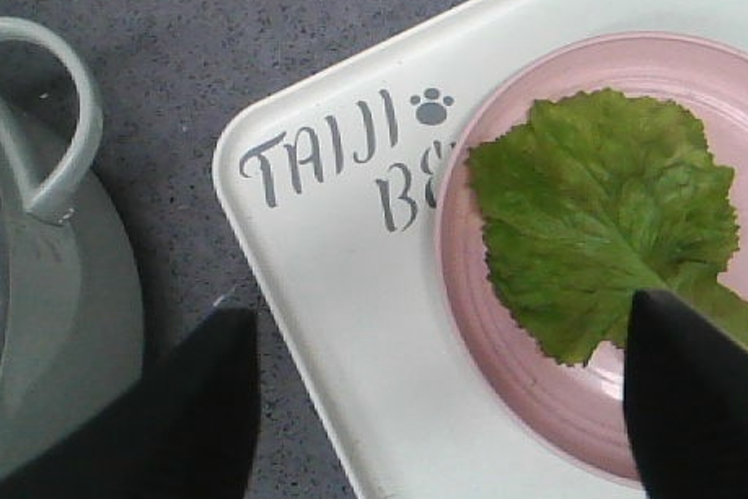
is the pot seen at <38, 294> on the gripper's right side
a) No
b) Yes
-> a
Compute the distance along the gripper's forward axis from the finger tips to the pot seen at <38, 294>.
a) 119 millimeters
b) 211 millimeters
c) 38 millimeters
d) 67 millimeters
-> a
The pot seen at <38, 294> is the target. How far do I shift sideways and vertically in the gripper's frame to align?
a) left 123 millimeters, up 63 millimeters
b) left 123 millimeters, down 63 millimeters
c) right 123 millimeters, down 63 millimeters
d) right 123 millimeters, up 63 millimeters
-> b
